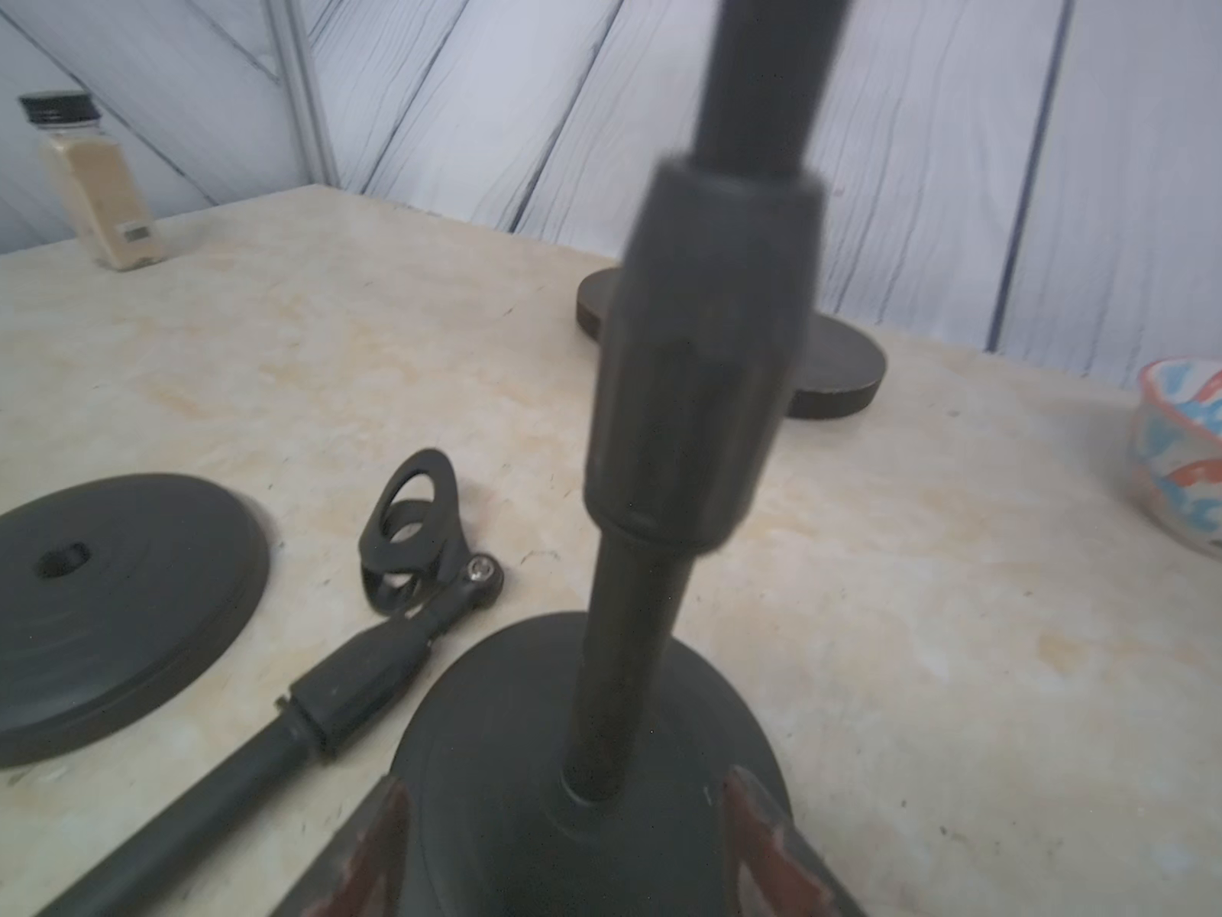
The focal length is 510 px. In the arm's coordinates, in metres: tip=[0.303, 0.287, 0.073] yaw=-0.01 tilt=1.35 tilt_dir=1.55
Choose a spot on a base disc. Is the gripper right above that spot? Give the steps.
Base disc: pixel (64, 619)
Going straight down, the gripper lands at: (565, 852)
Gap right in the image ≈ -0.160 m
Gap up in the image ≈ 0.058 m
Image right, in the arm's axes = (cos(yaw), sin(yaw)) = (cos(-0.01), sin(-0.01)) = (1.000, -0.010)
Image up, in the arm's axes = (-sin(yaw), cos(yaw)) = (0.010, 1.000)
Move = gap right * image right + gap up * image up = -0.160 * (1.000, -0.010) + 0.058 * (0.010, 1.000) = (-0.159, 0.060) m
Goal = tip + move = (0.303, 0.287) + (-0.159, 0.060) = (0.144, 0.347) m
Length of the move = sqrt((-0.159)^2 + 0.060^2) = 0.170 m
Lined up (within 0.02 m)? 0.170 >= 0.02, so no
